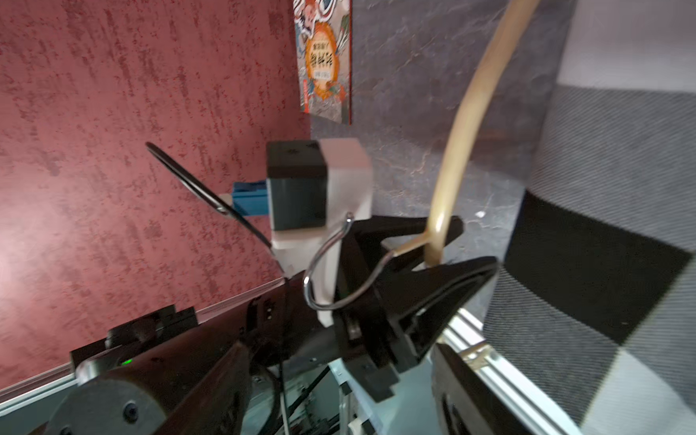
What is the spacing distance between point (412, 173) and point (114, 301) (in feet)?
2.190

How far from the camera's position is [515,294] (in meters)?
0.259

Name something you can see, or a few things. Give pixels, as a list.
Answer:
- wire hook (307, 283)

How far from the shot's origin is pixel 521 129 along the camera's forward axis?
22.7cm

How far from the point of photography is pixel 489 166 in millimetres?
258

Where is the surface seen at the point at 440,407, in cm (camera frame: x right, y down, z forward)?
(3.1, 6.0, 9.4)

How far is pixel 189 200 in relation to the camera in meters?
0.558

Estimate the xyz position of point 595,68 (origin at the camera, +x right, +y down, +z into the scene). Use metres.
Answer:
(0.150, -0.084, 0.166)

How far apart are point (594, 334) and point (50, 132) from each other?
28.52 inches

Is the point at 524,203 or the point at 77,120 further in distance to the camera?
the point at 77,120

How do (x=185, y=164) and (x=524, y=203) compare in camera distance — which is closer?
(x=524, y=203)

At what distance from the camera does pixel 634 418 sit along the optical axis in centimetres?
20.0

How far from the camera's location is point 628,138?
16.5cm

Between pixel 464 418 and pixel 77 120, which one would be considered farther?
pixel 77 120

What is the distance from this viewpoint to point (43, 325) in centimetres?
50.6

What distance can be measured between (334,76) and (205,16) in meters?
0.254

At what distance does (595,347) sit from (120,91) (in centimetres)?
67.9

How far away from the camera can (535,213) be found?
0.216 meters
